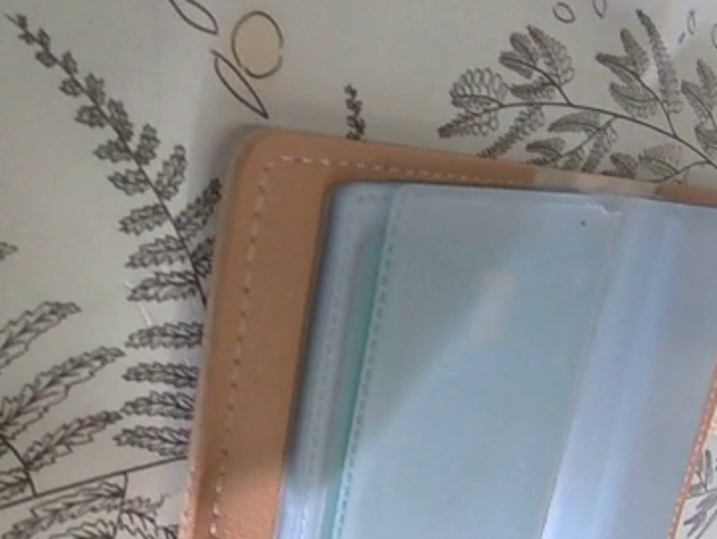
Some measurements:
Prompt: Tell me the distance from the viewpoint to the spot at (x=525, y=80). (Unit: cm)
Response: ~12.8 centimeters

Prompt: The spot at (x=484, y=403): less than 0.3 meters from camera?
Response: yep

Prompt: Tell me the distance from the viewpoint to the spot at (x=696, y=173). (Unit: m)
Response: ~0.180 meters

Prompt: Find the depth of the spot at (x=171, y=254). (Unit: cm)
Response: ~8.8 centimeters

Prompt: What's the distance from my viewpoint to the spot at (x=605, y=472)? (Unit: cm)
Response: ~16.4 centimeters

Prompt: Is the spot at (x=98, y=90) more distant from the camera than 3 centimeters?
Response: yep

